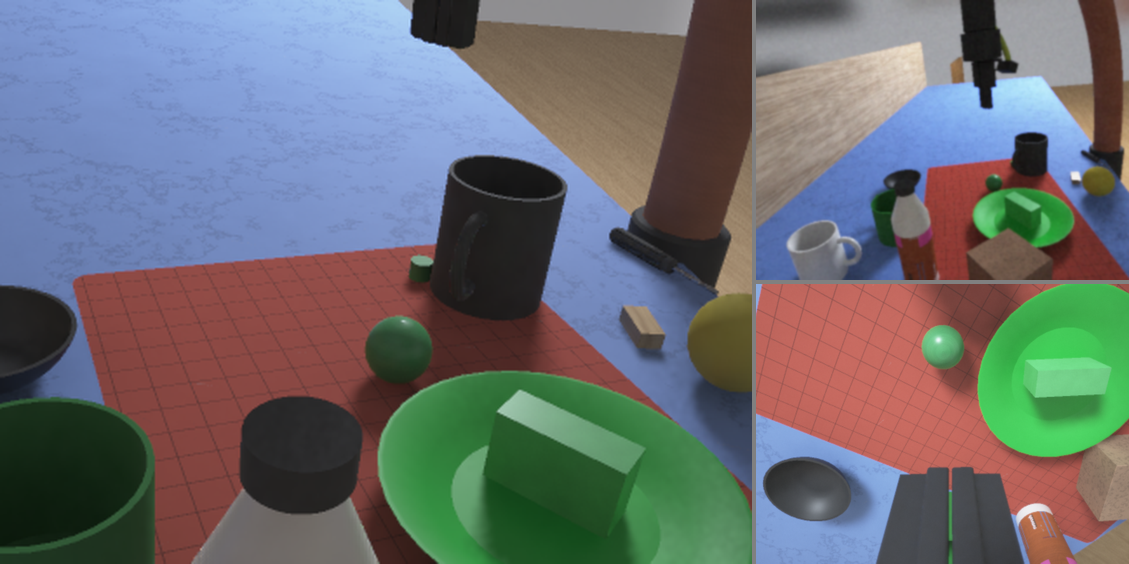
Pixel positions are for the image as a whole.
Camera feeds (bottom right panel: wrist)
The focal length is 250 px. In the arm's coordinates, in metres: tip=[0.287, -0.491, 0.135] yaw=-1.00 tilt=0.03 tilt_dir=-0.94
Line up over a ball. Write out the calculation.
Ball: at (943, 347)
Where the gripper would land: (945, 359)
Gap right in the image ≈ -0.001 m
Gap up in the image ≈ 0.011 m
Image right, in the arm's axes = (cos(yaw), sin(yaw)) = (cos(-1.00), sin(-1.00)) = (0.540, -0.841)
Image up, in the arm's axes = (-sin(yaw), cos(yaw)) = (0.841, 0.540)
Move = gap right × image right + gap up × image up = -0.001 × (0.540, -0.841) + 0.011 × (0.841, 0.540) = (0.009, 0.007) m
New position = tip + move = (0.287, -0.491) + (0.009, 0.007) = (0.296, -0.484) m
Distance to move = √(0.009² + 0.007²) = 0.011 m
Lined up already (within 0.02 m)? 0.011 < 0.02, so yes
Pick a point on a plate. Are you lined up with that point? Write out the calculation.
Plate: at (1067, 334)
Where the gripper would land: (945, 359)
Gap right in the image ≈ 0.134 m
Gap up in the image ≈ 0.018 m
Image right, in the arm's axes = (cos(yaw), sin(yaw)) = (cos(-1.00), sin(-1.00)) = (0.540, -0.841)
Image up, in the arm's axes = (-sin(yaw), cos(yaw)) = (0.841, 0.540)
Move = gap right × image right + gap up × image up = 0.134 × (0.540, -0.841) + 0.018 × (0.841, 0.540) = (0.087, -0.103) m
New position = tip + move = (0.287, -0.491) + (0.087, -0.103) = (0.374, -0.594) m
Distance to move = √(0.087² + (-0.103)²) = 0.135 m
Lined up (within 0.02 m)? 0.135 ≥ 0.02, so no
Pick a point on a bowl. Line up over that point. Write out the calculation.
Bowl: at (807, 488)
Where the gripper would land: (945, 359)
Gap right in the image ≈ -0.192 m
Gap up in the image ≈ -0.187 m
Image right, in the arm's axes = (cos(yaw), sin(yaw)) = (cos(-1.00), sin(-1.00)) = (0.540, -0.841)
Image up, in the arm's axes = (-sin(yaw), cos(yaw)) = (0.841, 0.540)
Move = gap right × image right + gap up × image up = -0.192 × (0.540, -0.841) + (-0.187) × (0.841, 0.540) = (-0.261, 0.060) m
New position = tip + move = (0.287, -0.491) + (-0.261, 0.060) = (0.026, -0.431) m
Distance to move = √((-0.261)² + 0.060²) = 0.268 m
Lined up already (within 0.02 m)? 0.268 ≥ 0.02, so no
